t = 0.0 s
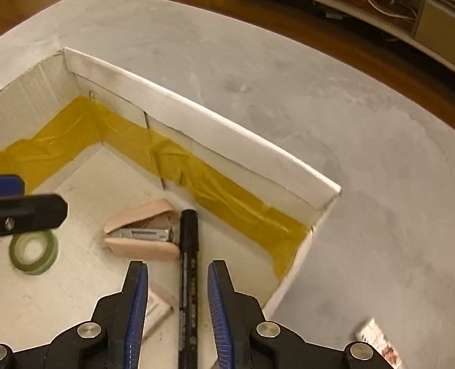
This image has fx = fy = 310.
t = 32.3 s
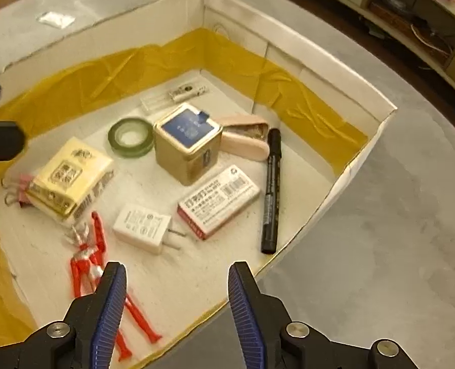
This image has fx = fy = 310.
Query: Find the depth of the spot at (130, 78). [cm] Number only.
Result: 29.1
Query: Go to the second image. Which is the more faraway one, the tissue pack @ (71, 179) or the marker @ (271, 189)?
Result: marker
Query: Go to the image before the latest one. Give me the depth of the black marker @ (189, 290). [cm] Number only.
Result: 21.2
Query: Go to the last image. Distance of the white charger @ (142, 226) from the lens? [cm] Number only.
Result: 24.1
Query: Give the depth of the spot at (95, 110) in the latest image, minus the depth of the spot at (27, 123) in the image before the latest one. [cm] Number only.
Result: 7.7
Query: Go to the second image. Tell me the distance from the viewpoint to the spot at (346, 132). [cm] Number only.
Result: 26.2
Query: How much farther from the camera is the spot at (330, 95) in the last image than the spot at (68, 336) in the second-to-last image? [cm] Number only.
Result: 18.6
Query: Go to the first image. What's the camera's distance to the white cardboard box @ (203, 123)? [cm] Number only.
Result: 16.2
